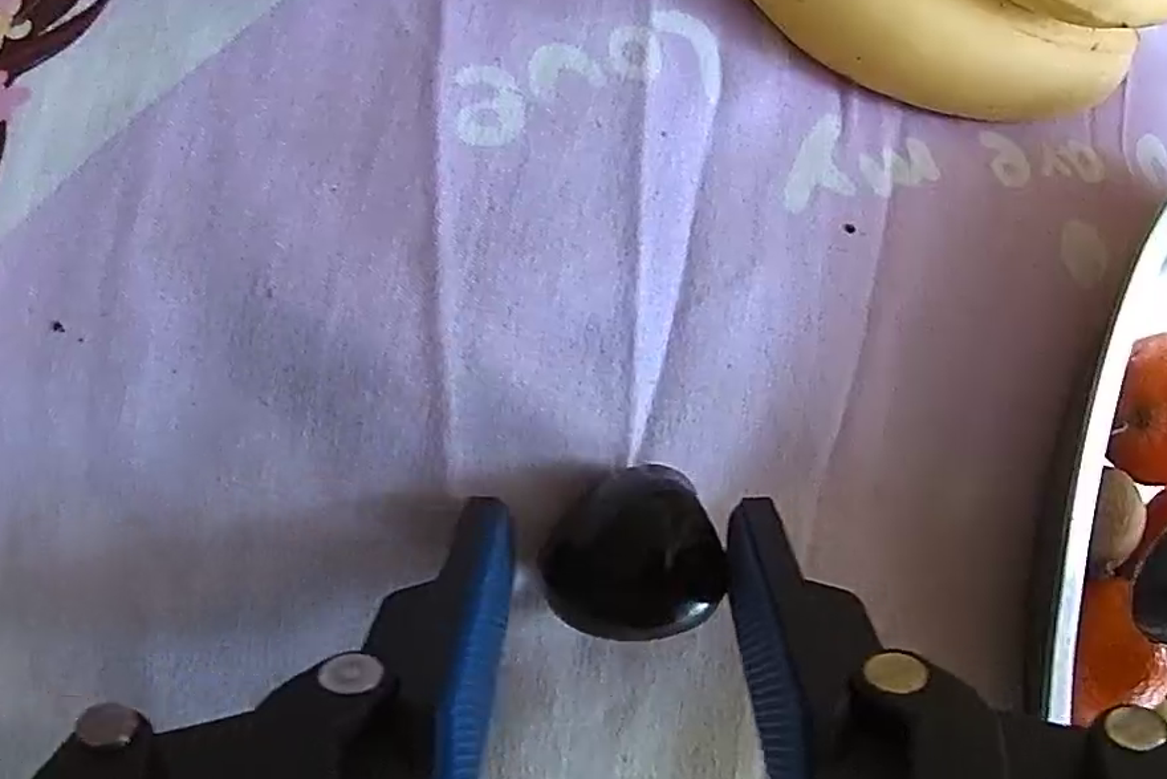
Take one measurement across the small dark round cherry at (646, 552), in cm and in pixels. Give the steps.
Real span ≈ 2.7 cm
Opposite edges: (548, 602), (710, 521)
Apparent span = √((710 − 548)² + (602 − 521)²) = 181 px
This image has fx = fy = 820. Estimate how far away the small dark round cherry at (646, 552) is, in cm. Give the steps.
Distance from the camera = focal length × real span / apparent span = 820 × 2.7 / 181 = 12.2 cm
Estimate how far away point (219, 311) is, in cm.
13.8
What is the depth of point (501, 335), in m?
0.15
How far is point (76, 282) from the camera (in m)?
0.13
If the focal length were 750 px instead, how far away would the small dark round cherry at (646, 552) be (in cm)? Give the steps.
Distance from the camera = focal length × real span / apparent span = 750 × 2.7 / 181 = 11.2 cm
